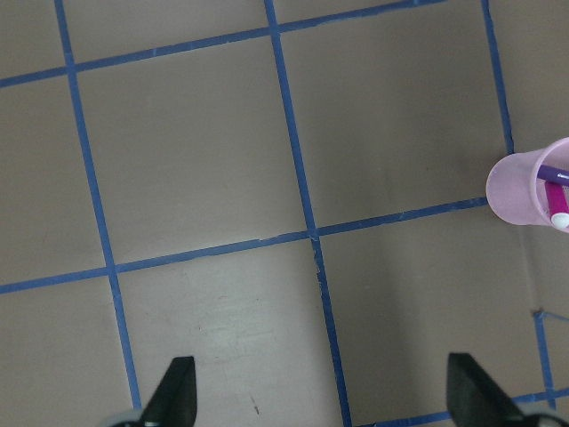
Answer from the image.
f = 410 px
| pixel (294,358) distance to camera | 19.1in. |
| 3D dist pixel (440,157) to pixel (18,216) | 19.5in. |
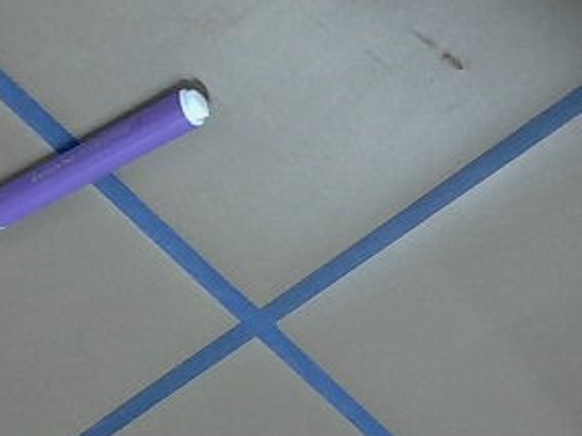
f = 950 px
| pixel (505,258) distance to camera | 15.7in. |
| 3D dist pixel (574,377) to pixel (505,258) | 2.9in. |
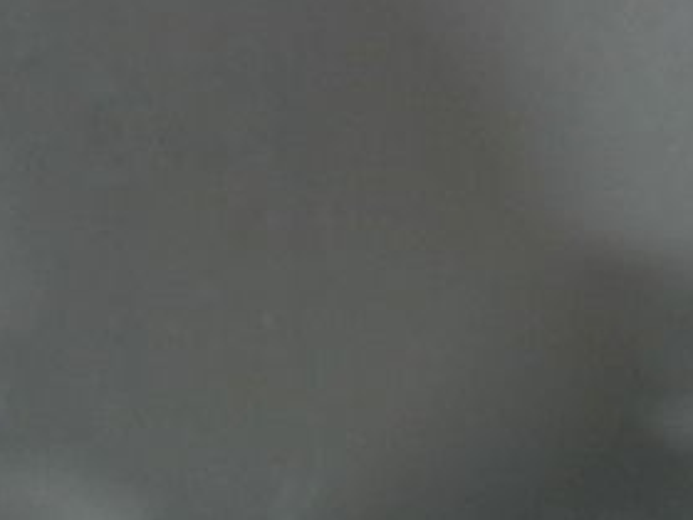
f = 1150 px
| pixel (288,278) distance to camera | 4.9in. |
| 3D dist pixel (75,288) to pixel (263,501) | 1.3in. |
